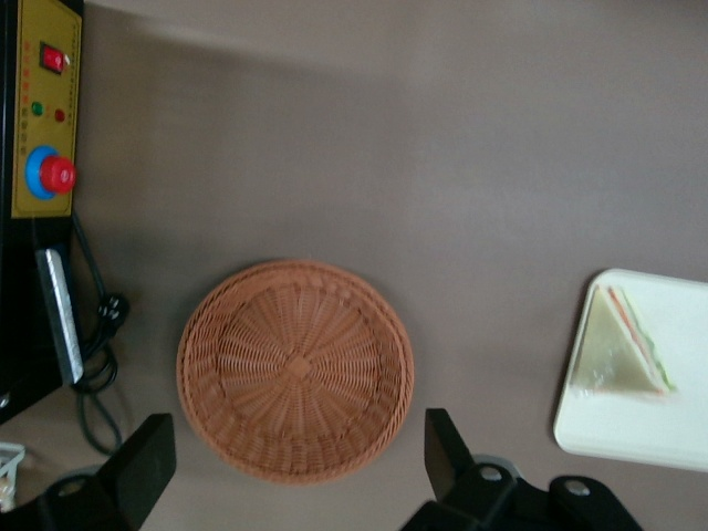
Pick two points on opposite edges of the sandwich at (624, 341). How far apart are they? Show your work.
Actual span: about 13.6 cm
Edges: (622, 391), (627, 296)
Span in the image = sqrt((627 - 622)^2 + (391 - 296)^2) = 95 px
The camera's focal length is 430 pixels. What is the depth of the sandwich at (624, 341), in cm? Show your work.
Distance from the camera = focal length * actual span / span in the image = 430 * 13.6 / 95 = 61.6 cm
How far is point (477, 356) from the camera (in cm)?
58.8
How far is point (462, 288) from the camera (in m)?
0.572
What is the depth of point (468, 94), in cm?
53.3
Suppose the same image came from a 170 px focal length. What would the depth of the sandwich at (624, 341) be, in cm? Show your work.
Distance from the camera = focal length * actual span / span in the image = 170 * 13.6 / 95 = 24.3 cm
